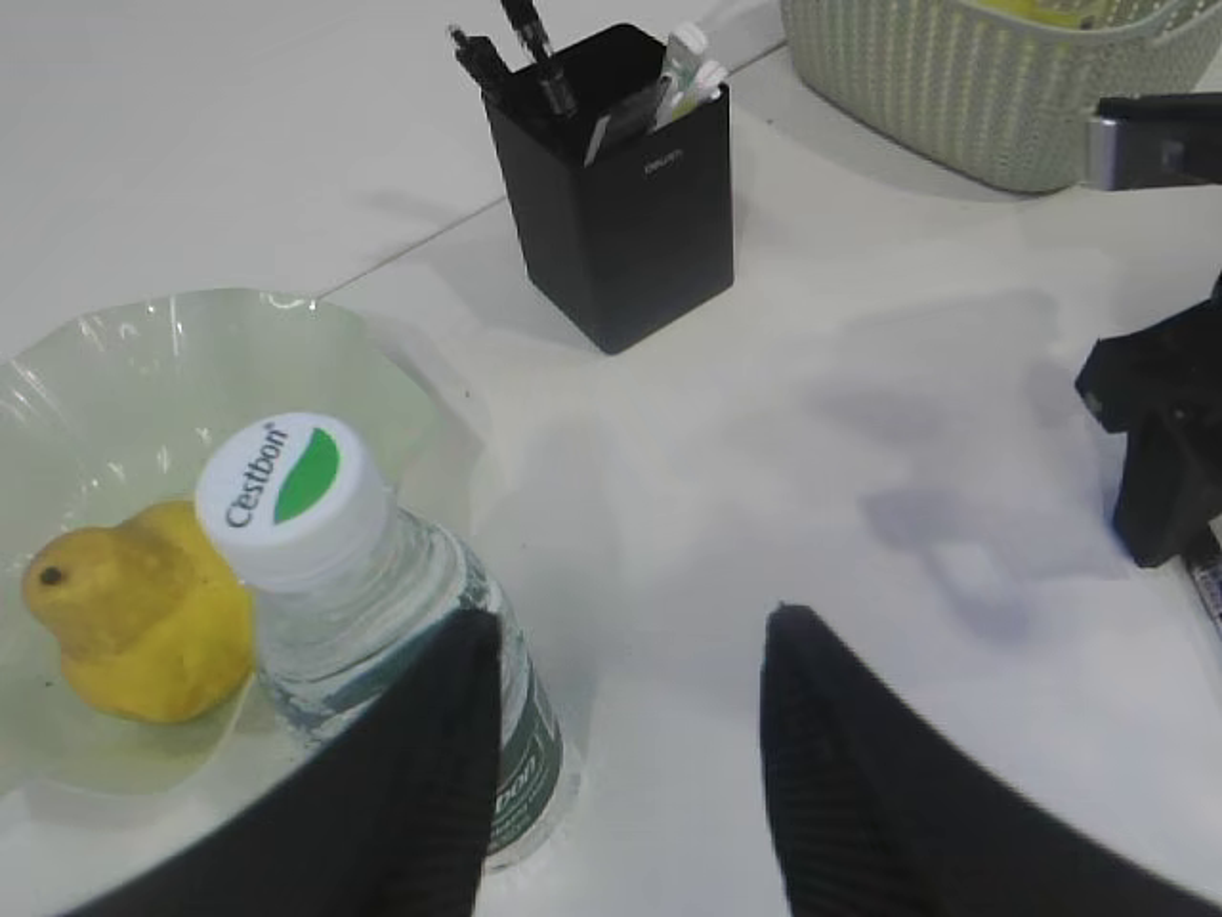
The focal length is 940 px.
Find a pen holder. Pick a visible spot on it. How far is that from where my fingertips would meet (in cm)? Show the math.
Where the fingertips would meet: pixel (629, 674), depth: about 12.0 cm
Pen holder: pixel (625, 234), depth: about 38.3 cm
Ahead = object depth - fingertip depth = 38.3 - 12.0 = 26.3 cm
Right of the fingertips: about 0.3 cm
Down from the fingertips: about -11.1 cm
Straight-line distance = sqrt(ahead^2 + right^2 + down^2) = sqrt(26.3^2 + 0.3^2 + (-11.1)^2) = 28.5 cm
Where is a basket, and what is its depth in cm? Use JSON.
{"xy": [990, 90], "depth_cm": 42.0}
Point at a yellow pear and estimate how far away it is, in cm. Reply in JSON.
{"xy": [146, 610], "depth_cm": 29.7}
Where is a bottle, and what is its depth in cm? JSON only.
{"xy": [350, 574], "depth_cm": 18.2}
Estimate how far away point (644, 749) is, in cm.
31.5
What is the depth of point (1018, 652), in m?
0.320
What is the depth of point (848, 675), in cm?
9.8
